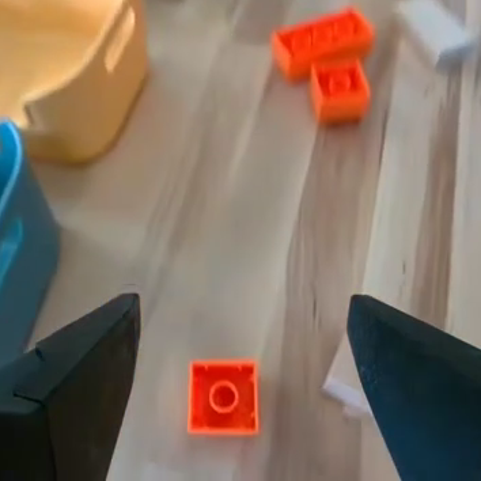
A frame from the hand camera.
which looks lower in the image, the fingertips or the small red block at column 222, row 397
the small red block at column 222, row 397
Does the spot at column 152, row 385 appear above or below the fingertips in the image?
below
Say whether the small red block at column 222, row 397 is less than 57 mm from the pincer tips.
no
